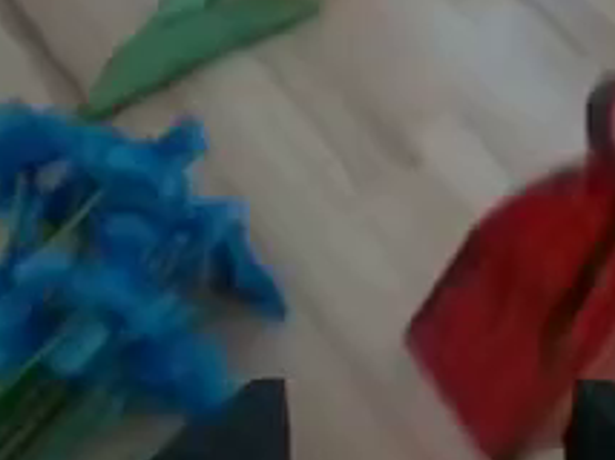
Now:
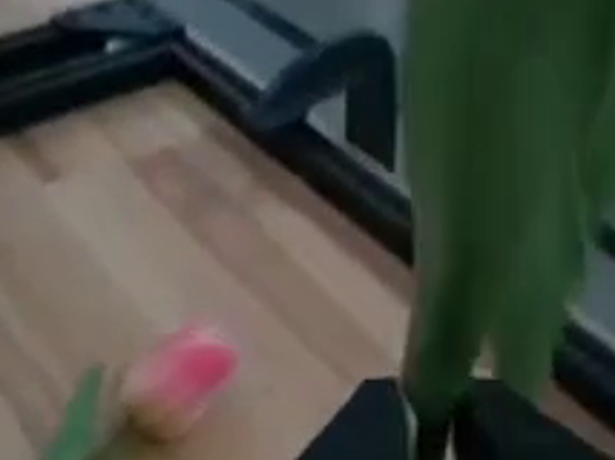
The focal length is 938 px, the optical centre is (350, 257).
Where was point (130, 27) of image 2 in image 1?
out of view
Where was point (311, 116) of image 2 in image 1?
out of view
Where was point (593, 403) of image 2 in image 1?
out of view
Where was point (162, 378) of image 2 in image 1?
out of view
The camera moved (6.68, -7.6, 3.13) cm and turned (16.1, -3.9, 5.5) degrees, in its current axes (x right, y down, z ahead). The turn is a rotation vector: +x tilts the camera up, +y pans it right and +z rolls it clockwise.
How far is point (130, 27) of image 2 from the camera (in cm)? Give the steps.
Match in image 1: out of view, so can't triangulate
Estimated depth: about 55.9 cm
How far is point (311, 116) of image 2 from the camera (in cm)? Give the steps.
Match in image 1: out of view, so can't triangulate
Estimated depth: about 48.9 cm
